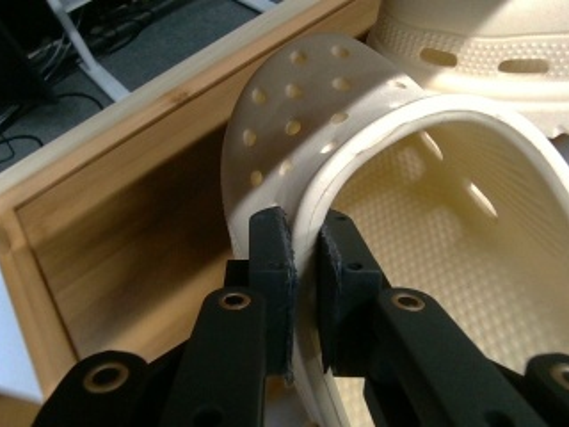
1. is the camera less than 15 centimeters away from the point at x=294, y=294
(Y/N)
Y
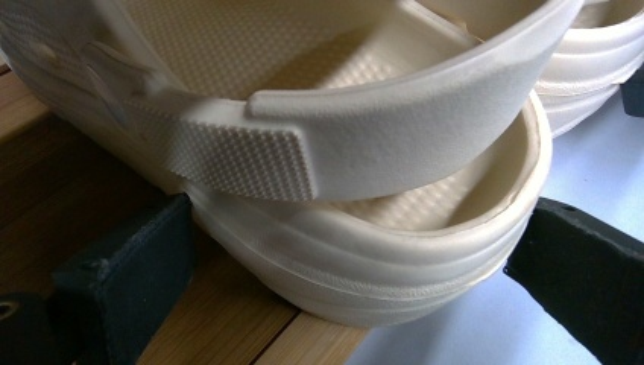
2. is the camera less than 9 centimeters away from the point at x=444, y=276
(Y/N)
Y
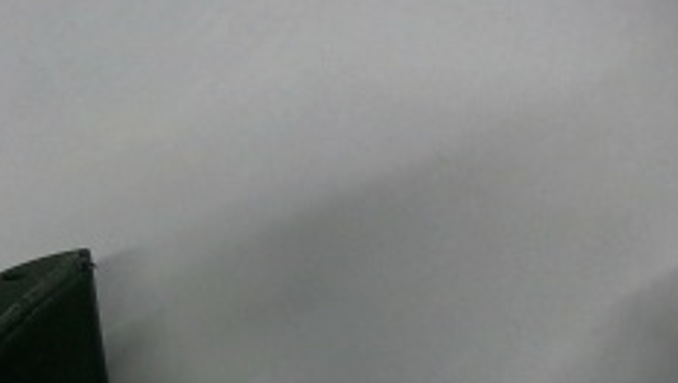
3. is the camera less than 5 centimeters away from the point at x=112, y=206
(Y/N)
N
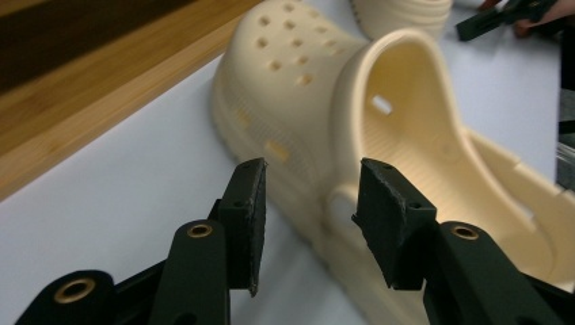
4. is the camera less than 34 centimeters away from the point at x=284, y=279
(Y/N)
Y
